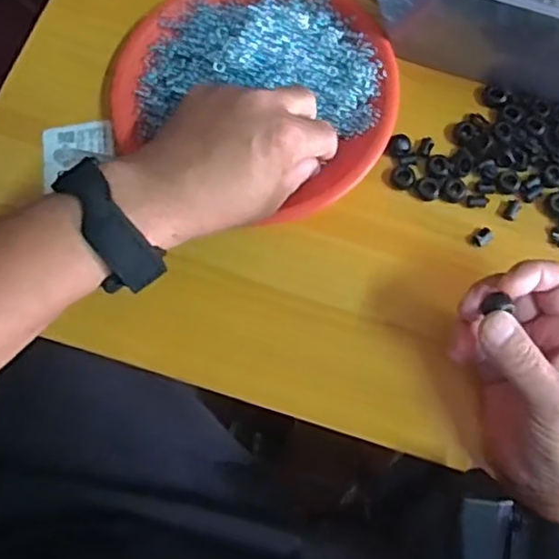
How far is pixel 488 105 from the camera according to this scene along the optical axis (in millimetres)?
443

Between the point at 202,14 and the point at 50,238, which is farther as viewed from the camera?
the point at 202,14

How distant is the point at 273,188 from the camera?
0.383 meters

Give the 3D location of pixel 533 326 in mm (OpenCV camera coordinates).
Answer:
(153, 28, 372)

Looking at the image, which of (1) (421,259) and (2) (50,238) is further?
(1) (421,259)

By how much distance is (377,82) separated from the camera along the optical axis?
0.436m

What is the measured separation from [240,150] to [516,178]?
0.197 meters

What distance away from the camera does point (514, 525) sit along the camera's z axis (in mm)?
369

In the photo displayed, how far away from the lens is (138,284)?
1.213 ft

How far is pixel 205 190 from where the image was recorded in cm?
36.7

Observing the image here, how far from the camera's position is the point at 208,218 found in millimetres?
375

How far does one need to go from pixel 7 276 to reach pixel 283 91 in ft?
0.584

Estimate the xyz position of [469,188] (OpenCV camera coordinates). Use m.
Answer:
(0.135, -0.065, 0.432)

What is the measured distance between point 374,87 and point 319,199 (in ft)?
0.301

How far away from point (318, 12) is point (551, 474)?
0.334 metres

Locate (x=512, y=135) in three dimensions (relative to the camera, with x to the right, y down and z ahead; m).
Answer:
(0.168, -0.103, 0.430)

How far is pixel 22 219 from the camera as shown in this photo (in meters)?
0.354

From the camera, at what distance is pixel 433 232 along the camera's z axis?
0.444 metres

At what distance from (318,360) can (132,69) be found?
9.68 inches

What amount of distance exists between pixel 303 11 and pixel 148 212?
18.9 cm
